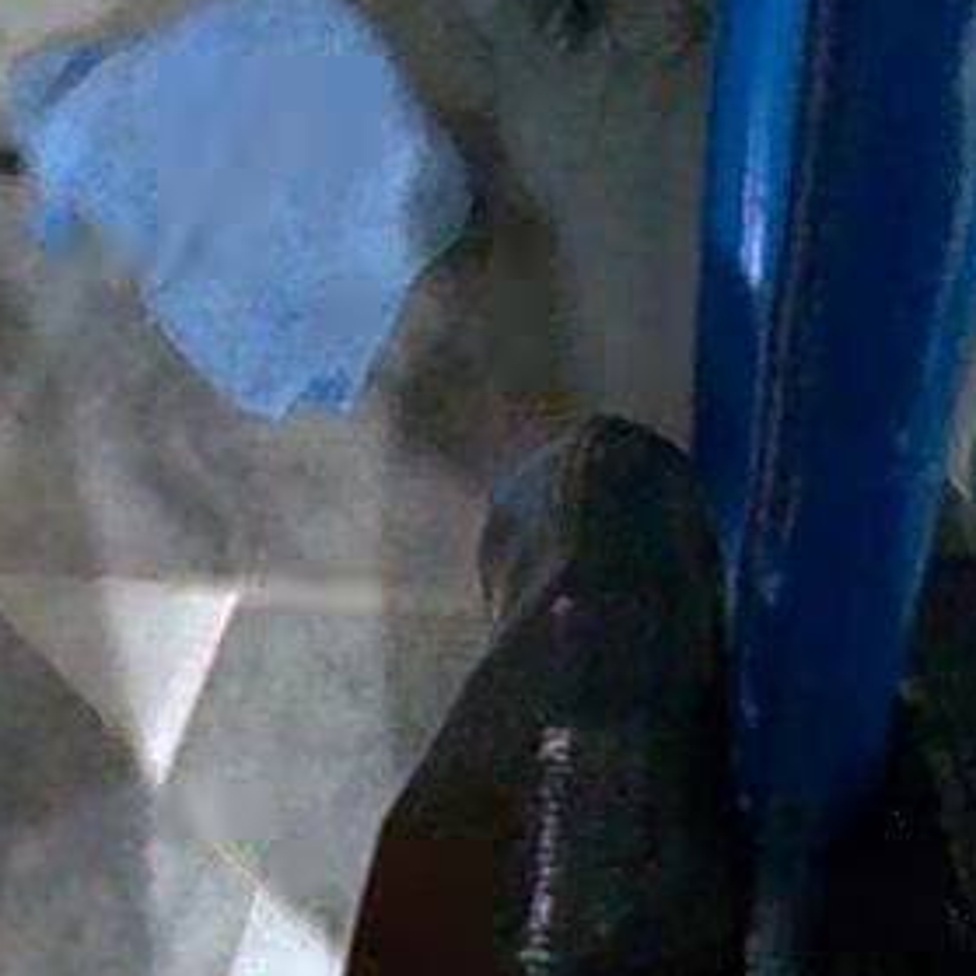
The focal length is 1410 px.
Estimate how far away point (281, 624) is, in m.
0.753
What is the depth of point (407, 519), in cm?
78.8
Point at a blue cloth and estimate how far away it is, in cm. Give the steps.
Pixel: (250, 159)
Opposite edges: (115, 45), (399, 300)
Size in pixels = √((399 - 115)² + (300 - 45)²) = 382 px
Actual size ≈ 21.1 cm
Distance from the camera = focal length · actual size / size in pixels = 1410 · 21.1 / 382 = 77.9 cm
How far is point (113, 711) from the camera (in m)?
0.720
